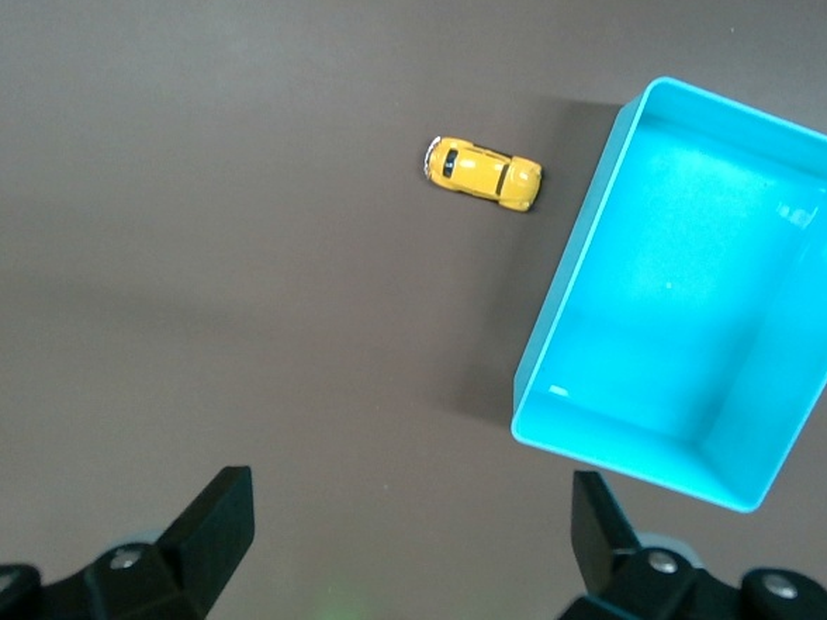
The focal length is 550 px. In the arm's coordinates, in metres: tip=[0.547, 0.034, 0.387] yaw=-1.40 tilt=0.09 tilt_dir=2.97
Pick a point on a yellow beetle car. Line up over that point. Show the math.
Yellow beetle car: pixel (464, 166)
Spot straight below the gripper: (450, 266)
Offset right in the picture ≈ 0.016 m
Offset up in the picture ≈ 0.097 m
Picture right, in the arm's axes = (cos(yaw), sin(yaw)) = (cos(-1.40), sin(-1.40)) = (0.170, -0.985)
Picture up, in the arm's axes = (-sin(yaw), cos(yaw)) = (0.985, 0.170)
Move = offset right * picture right + offset up * picture up = 0.016 * (0.170, -0.985) + 0.097 * (0.985, 0.170) = (0.098, 0.001) m
New position = tip + move = (0.547, 0.034) + (0.098, 0.001) = (0.645, 0.035) m
Distance to move = sqrt(0.098^2 + 0.001^2) = 0.098 m
Lined up already (within 0.02 m)? 0.098 >= 0.02, so no
